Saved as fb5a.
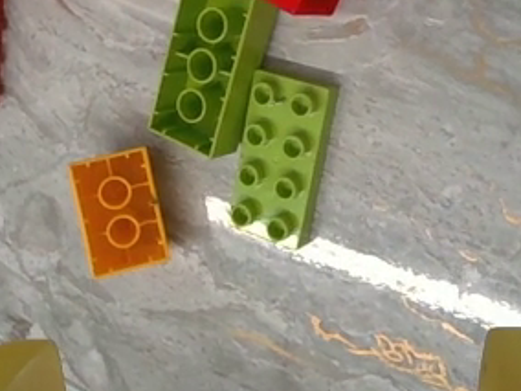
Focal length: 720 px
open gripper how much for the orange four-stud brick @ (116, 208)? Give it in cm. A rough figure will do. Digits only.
3

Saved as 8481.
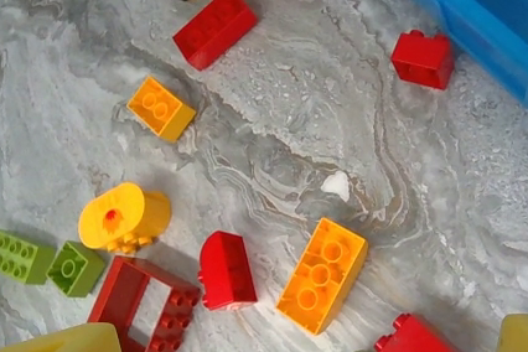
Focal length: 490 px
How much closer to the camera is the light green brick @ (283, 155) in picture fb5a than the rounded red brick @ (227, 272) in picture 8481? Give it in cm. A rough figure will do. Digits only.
4

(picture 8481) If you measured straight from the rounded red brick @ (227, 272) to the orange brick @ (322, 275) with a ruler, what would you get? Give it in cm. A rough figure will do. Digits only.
6

